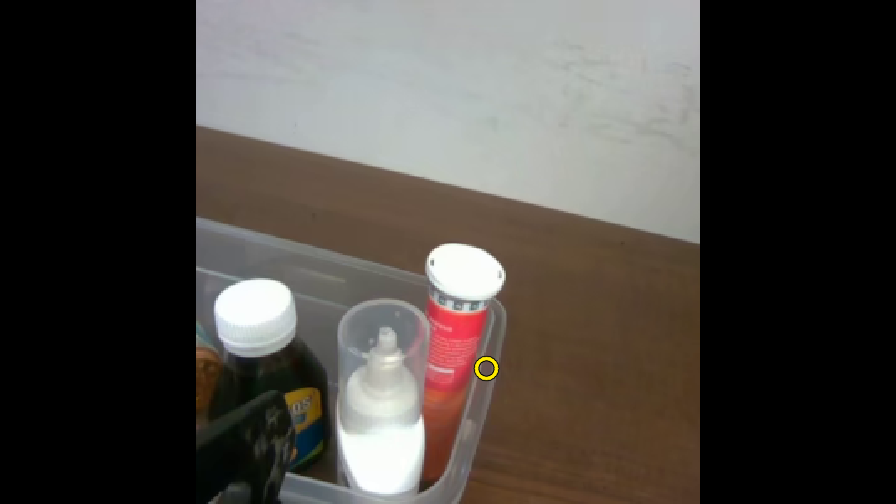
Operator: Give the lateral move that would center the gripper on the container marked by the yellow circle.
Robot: Left: 0.4 inches.
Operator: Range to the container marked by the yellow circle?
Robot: Approximately 8.1 inches.
